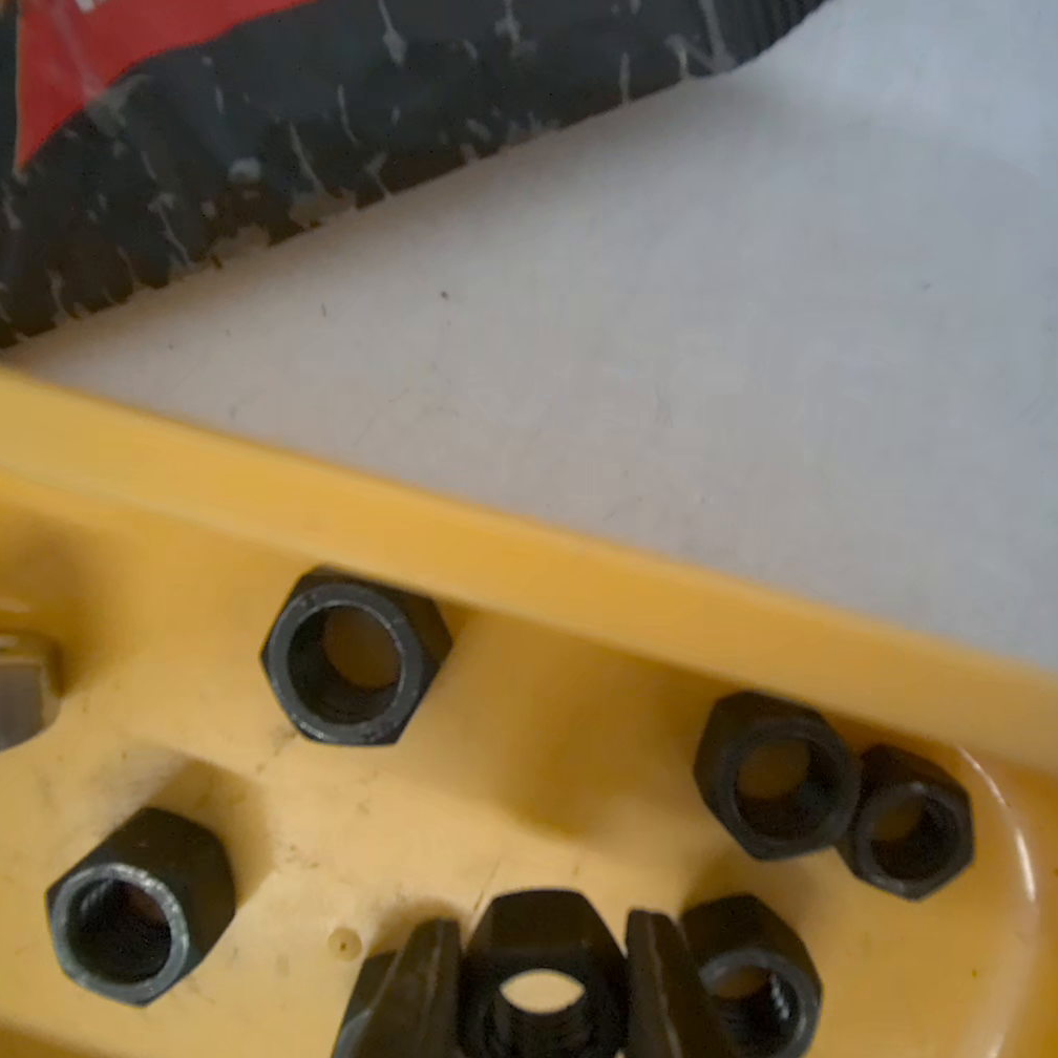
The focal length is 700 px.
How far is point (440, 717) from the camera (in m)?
0.114
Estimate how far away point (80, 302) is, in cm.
10.4
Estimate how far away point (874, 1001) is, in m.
0.118
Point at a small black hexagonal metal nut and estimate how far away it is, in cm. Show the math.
Position in the image: (789, 823)
Edges: (696, 756), (855, 805)
Span in pixels = √((855 - 696)² + (805 - 756)²) = 166 px
Physical span ≈ 2.4 cm
Distance from the camera = focal length · physical span / span in pixels = 700 · 2.4 / 166 = 10.1 cm
